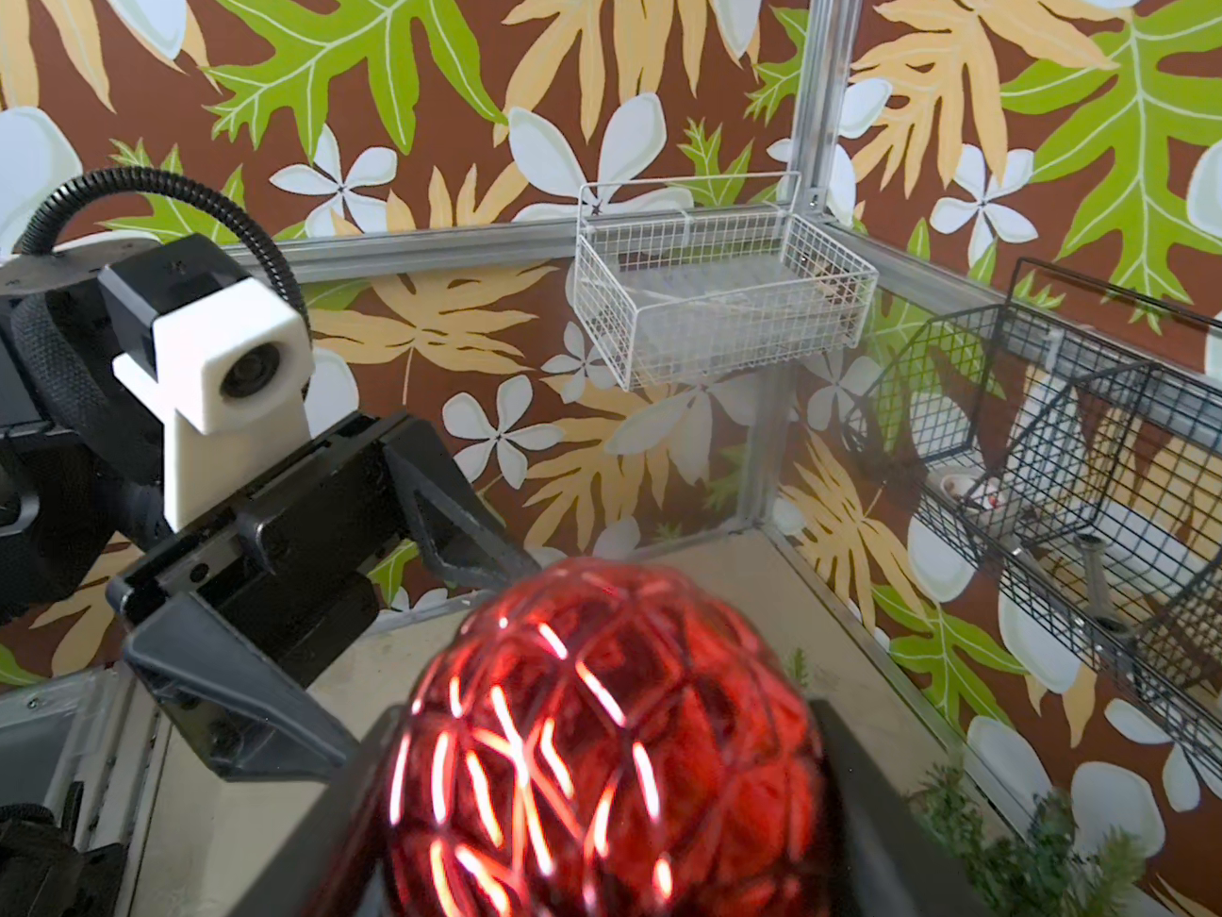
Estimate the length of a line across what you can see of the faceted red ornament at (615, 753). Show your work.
Physical span ≈ 4.9 cm
Edges: (394, 753), (821, 753)
Apparent span = 821 − 394 = 427 px
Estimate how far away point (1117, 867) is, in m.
0.217
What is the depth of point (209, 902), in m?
0.500
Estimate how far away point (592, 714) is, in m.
0.066
